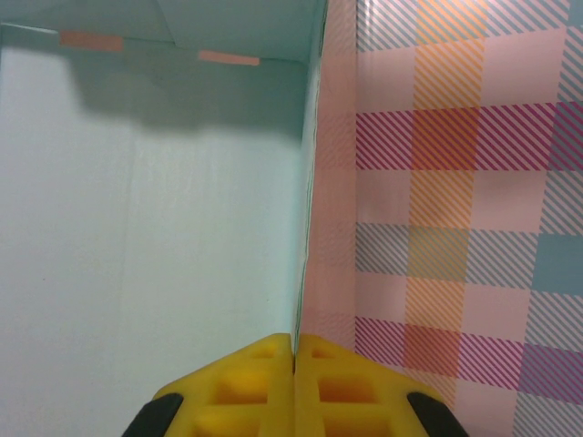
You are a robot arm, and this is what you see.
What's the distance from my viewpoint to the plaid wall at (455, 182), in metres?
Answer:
Looks like 0.529 metres.
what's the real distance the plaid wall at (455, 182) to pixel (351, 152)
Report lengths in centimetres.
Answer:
~16.1 centimetres
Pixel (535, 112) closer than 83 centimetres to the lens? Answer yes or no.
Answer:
yes
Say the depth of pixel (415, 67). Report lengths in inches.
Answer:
Its depth is about 20.2 inches.
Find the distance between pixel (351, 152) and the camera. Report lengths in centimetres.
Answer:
55.0 centimetres, roughly.
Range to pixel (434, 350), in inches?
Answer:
Close to 23.9 inches.
